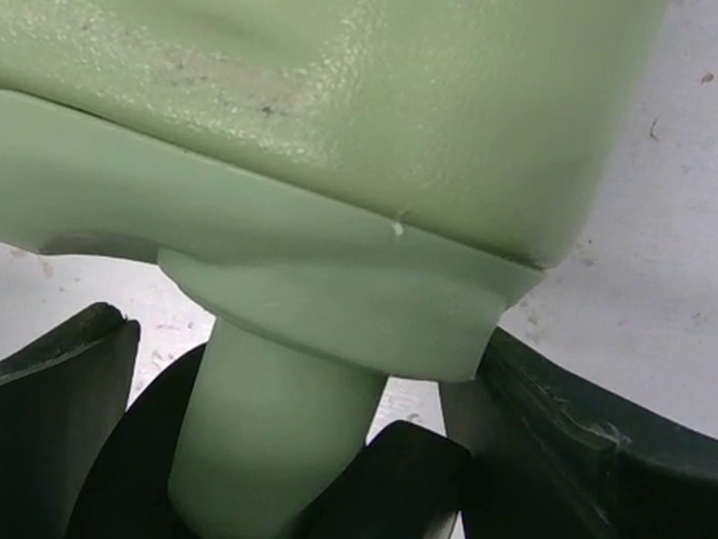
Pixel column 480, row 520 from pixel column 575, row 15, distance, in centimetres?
Around 8.0 cm.
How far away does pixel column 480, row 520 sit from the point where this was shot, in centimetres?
Somewhere near 11.8 cm.
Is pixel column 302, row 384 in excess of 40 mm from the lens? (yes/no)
Yes
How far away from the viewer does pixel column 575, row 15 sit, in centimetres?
About 7.2 cm from the camera.
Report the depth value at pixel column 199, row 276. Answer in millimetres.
81 mm from the camera.
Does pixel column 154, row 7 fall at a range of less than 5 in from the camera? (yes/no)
Yes
